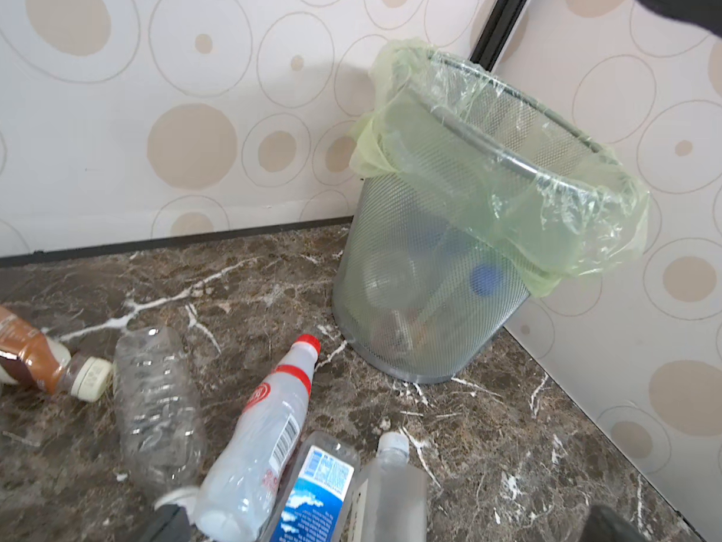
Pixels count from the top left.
- camera to point (x=503, y=0) distance pls
a) 61.7 cm
b) 634.7 cm
c) 291.8 cm
d) 134.2 cm
- a) 61.7 cm
- Point (x=328, y=531) or point (x=148, y=67): which one is nearer the camera?
a) point (x=328, y=531)
b) point (x=148, y=67)
- a) point (x=328, y=531)
- Estimate depth: point (x=184, y=391).
a) 16.9 cm
b) 33.6 cm
c) 8.5 cm
- b) 33.6 cm
